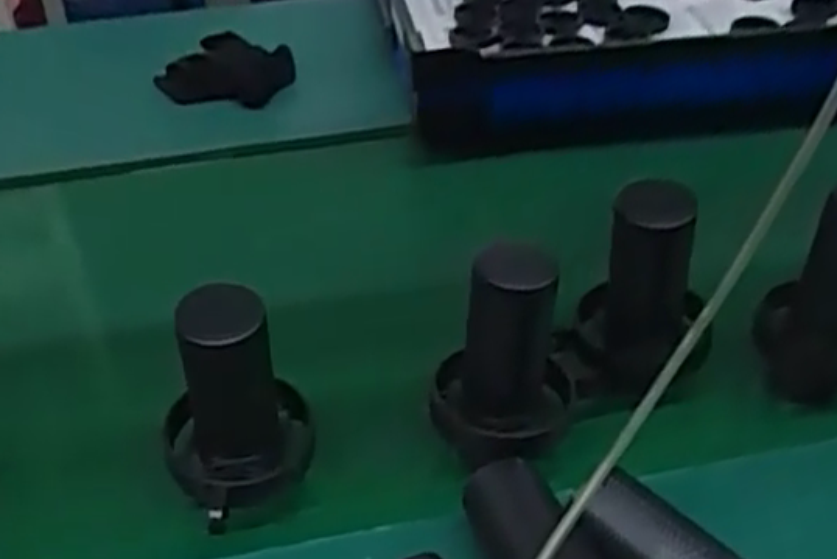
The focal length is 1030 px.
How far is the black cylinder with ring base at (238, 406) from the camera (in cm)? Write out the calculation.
Endpoints: (186, 294), (273, 502)
True span: about 14.5 cm
Apparent span = sqrt((273 - 186)^2 + (502 - 294)^2) = 225 px
Depth = focal length * true span / apparent span = 1030 * 14.5 / 225 = 66.4 cm
